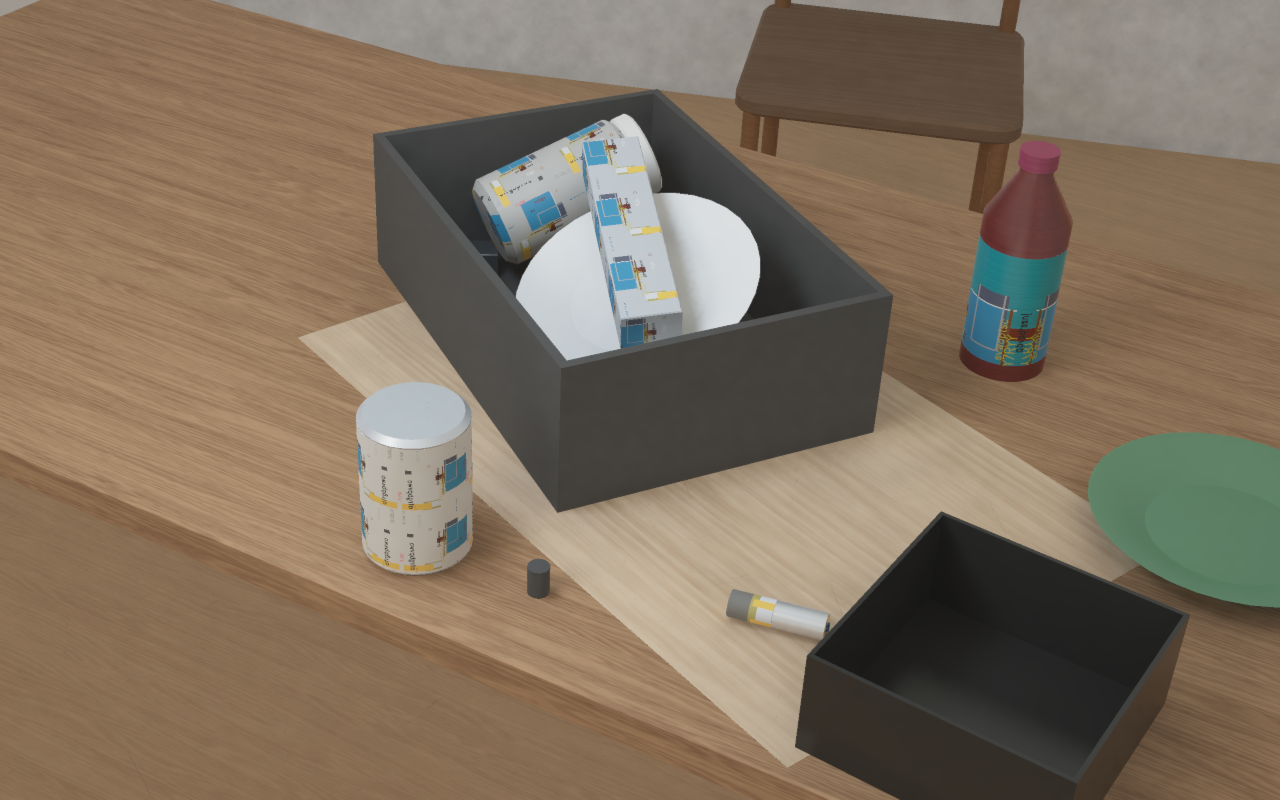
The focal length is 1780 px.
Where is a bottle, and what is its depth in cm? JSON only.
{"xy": [1018, 271], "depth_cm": 135.6}
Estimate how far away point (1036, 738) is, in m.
1.074
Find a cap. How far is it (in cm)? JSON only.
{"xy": [538, 578], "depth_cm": 115.6}
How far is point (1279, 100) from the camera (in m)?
3.608
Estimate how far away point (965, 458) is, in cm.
132.0
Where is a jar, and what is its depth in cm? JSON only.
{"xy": [547, 190], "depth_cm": 143.7}
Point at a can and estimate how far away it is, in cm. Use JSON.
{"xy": [415, 478], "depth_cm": 113.0}
